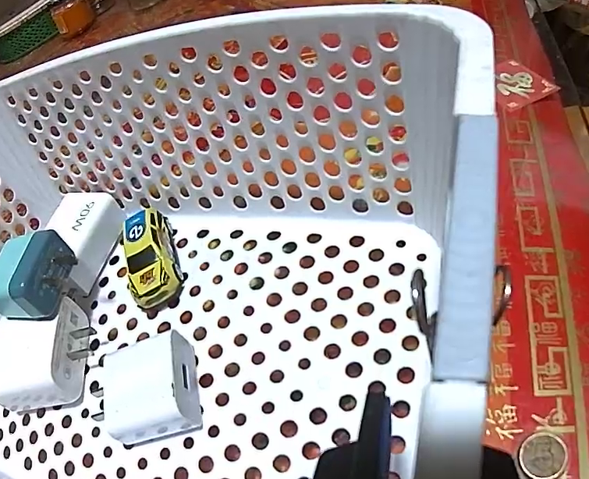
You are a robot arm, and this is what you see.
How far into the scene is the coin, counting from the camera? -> 6.4 inches
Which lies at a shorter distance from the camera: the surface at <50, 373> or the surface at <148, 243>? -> The surface at <50, 373>
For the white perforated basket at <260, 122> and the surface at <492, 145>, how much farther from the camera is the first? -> 4.9 inches
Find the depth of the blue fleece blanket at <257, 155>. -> No blue fleece blanket visible
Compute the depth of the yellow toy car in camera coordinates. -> 9.9 inches
